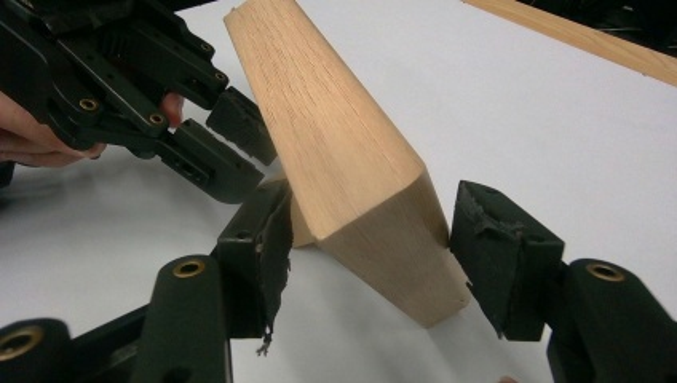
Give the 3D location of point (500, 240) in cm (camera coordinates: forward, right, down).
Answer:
(7.2, 3.4, 1.0)

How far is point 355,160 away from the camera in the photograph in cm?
8.1

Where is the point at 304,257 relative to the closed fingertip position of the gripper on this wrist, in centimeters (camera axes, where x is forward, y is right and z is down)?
(8.3, -2.8, 3.1)

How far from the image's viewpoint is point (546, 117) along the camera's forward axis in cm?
26.8

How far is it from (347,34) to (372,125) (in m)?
0.317

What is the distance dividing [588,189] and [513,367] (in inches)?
5.18

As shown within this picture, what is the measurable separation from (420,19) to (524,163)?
0.226 m

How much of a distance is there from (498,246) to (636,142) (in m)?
0.254

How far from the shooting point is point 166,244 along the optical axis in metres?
0.204

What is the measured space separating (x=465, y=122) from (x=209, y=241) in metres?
0.202

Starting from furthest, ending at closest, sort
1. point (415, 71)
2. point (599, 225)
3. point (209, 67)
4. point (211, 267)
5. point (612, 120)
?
point (415, 71) → point (612, 120) → point (599, 225) → point (209, 67) → point (211, 267)

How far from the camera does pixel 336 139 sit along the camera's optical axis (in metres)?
0.086

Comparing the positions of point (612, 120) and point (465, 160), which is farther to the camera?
point (612, 120)

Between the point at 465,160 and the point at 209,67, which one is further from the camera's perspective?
the point at 465,160

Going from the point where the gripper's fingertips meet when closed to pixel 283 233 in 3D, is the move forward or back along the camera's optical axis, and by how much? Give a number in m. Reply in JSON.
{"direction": "back", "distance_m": 0.029}

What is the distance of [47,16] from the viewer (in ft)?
0.421

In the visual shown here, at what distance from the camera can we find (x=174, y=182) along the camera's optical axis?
9.25 inches

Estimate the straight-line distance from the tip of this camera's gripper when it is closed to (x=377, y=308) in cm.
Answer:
8.3

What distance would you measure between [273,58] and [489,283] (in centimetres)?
8.0

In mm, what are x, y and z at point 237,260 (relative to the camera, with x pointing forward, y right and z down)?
(67, -19, 13)

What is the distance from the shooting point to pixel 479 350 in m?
0.161

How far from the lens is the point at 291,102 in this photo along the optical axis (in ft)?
0.326

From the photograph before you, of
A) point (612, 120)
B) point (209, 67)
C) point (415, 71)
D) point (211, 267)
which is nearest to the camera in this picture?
point (211, 267)

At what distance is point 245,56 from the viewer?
10.5 centimetres

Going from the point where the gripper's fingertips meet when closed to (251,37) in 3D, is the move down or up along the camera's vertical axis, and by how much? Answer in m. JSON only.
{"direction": "up", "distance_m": 0.056}

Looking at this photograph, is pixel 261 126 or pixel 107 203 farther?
pixel 107 203

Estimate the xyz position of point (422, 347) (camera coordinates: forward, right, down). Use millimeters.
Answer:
(163, 40, 73)
